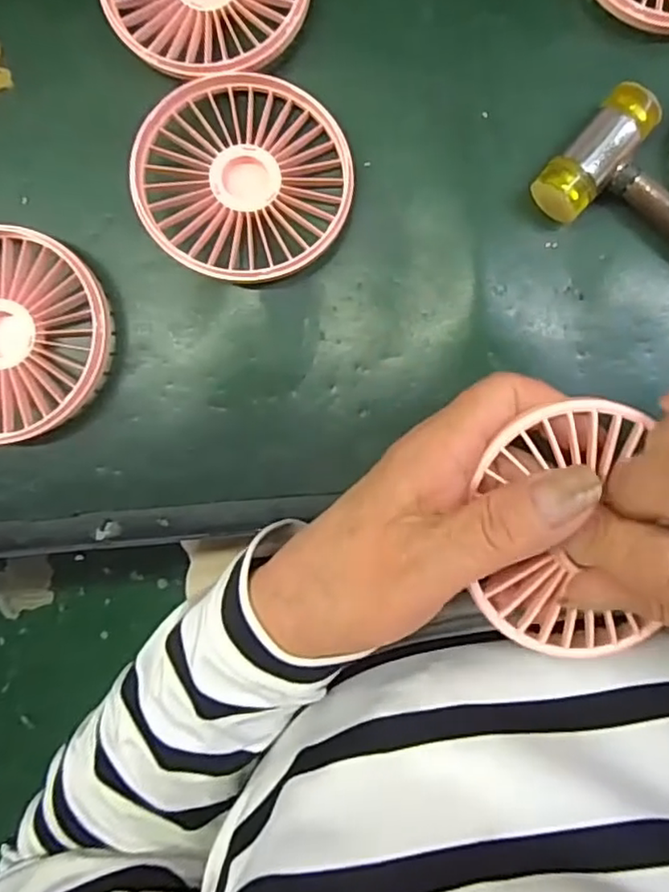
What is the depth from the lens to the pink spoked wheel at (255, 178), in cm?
26.2
